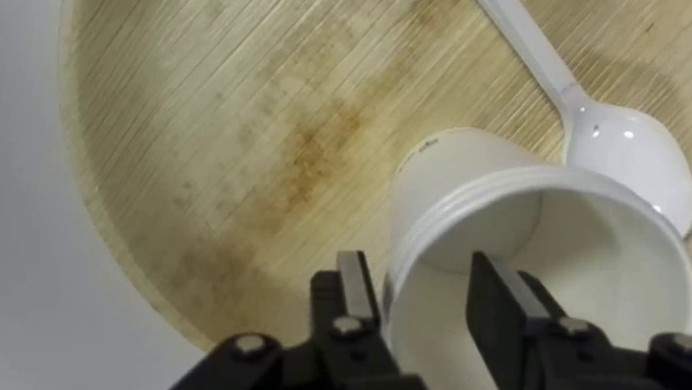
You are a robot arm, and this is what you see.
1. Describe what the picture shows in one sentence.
A black gripper reaches toward a white cup lying on a round, wood-toned plate beside a white spoon.
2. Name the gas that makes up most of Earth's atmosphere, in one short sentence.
Nitrogen makes up most of Earth's atmosphere.
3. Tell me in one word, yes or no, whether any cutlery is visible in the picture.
Yes
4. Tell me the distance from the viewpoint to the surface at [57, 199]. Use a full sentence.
From the lens, the surface at [57, 199] is about 11.3 inches away.
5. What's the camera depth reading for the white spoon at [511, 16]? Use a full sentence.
The camera depth at the white spoon at [511, 16] is 9.1 inches.
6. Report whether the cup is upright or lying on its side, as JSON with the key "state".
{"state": "lying on its side"}
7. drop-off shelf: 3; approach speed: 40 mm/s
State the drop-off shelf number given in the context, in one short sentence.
The drop-off shelf is number 3.
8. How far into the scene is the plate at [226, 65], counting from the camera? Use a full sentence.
The distance between the lens and the plate at [226, 65] is 9.7 inches.
